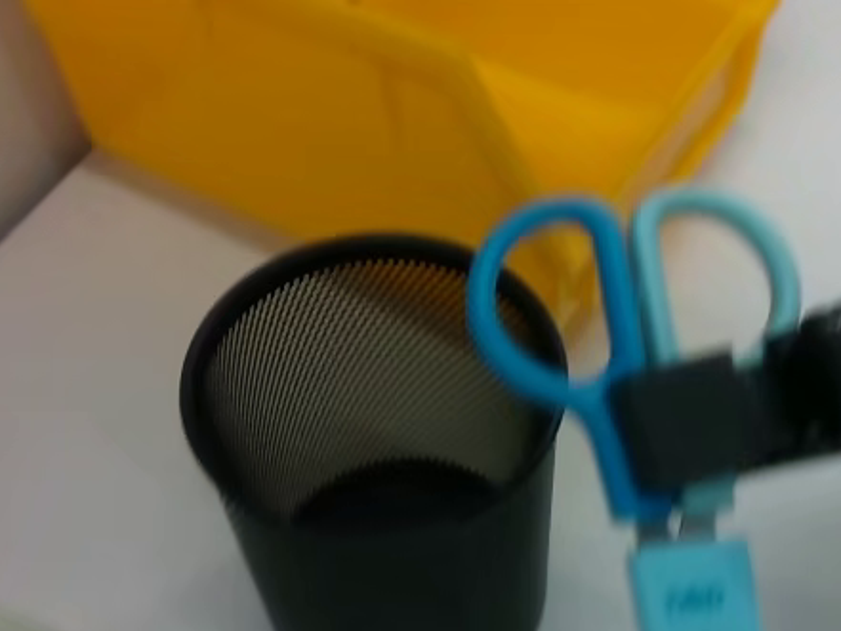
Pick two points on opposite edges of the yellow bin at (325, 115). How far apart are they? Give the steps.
Actual size ≈ 22.3 cm
Opposite edges: (84, 118), (731, 118)
Apparent size = 731 - 84 = 647 px
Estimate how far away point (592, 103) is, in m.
0.429
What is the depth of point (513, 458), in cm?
31.4
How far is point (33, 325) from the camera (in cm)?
39.1
